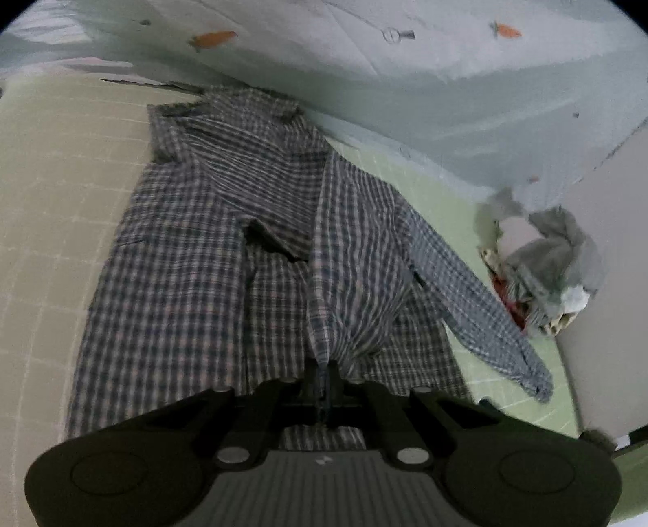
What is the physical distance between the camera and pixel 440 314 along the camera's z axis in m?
0.392

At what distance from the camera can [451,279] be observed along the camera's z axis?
455 mm

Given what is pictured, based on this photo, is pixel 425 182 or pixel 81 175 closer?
pixel 81 175

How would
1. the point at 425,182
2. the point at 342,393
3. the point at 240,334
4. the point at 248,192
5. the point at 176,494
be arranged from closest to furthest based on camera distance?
the point at 176,494, the point at 342,393, the point at 240,334, the point at 248,192, the point at 425,182

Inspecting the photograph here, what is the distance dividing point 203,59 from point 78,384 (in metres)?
0.468

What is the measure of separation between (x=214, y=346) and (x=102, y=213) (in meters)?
0.182

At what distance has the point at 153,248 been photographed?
9.10 inches

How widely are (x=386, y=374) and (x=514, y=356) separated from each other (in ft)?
0.998

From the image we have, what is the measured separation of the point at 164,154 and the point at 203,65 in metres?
0.228

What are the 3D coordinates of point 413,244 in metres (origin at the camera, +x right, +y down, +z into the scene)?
(0.130, -0.029, 0.430)

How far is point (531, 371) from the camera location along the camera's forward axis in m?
0.435

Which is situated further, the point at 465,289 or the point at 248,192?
the point at 465,289

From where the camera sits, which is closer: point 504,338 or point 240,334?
point 240,334

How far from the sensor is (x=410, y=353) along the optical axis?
330 mm

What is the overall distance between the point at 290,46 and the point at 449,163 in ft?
1.360

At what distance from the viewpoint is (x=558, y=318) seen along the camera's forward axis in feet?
1.693

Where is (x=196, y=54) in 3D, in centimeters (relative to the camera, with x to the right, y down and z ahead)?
(-20.0, -33.4, 36.5)

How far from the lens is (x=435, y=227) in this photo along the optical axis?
0.527 m

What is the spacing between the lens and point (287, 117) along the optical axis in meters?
0.466

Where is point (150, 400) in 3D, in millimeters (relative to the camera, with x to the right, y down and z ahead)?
(-123, 93, 172)

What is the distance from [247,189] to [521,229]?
1.914ft

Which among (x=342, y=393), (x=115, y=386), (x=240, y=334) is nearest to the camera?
(x=342, y=393)

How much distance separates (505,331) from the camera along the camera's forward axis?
448mm
